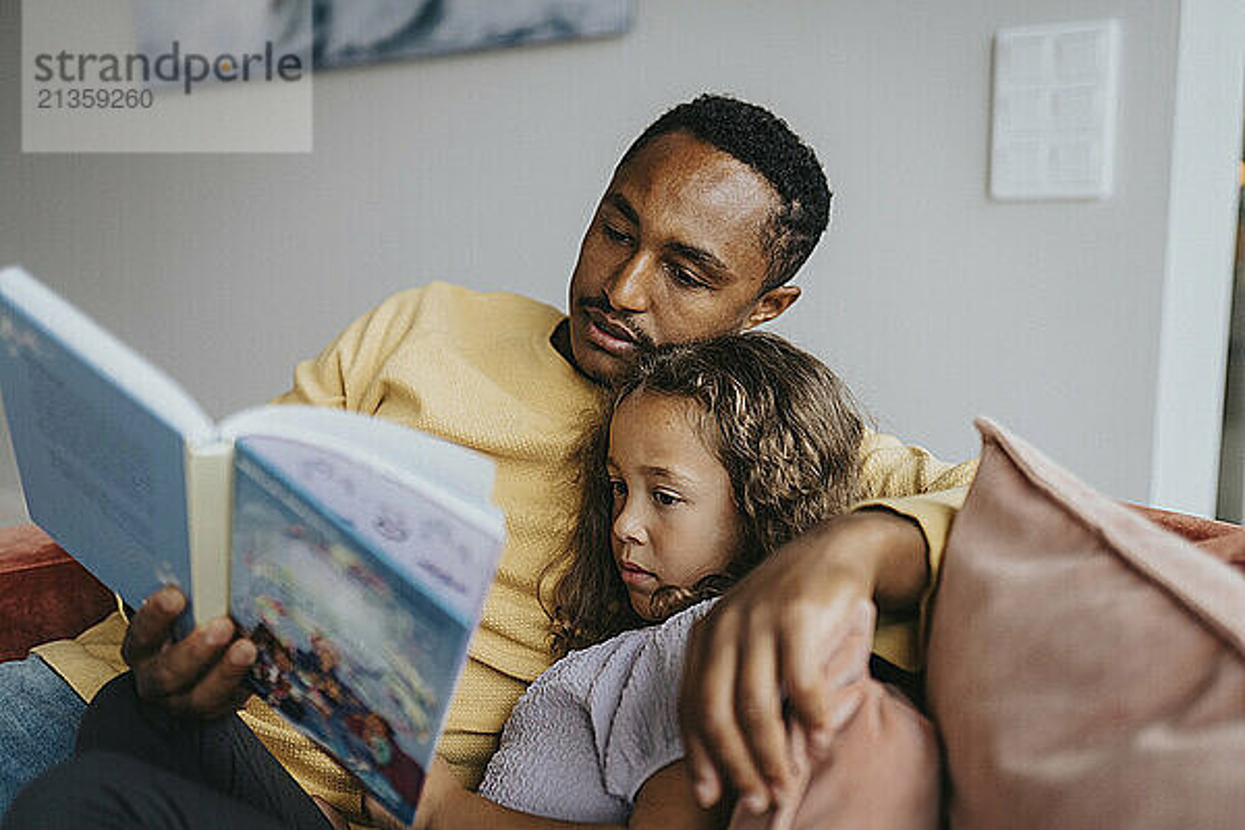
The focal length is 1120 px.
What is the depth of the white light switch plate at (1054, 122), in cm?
159.3
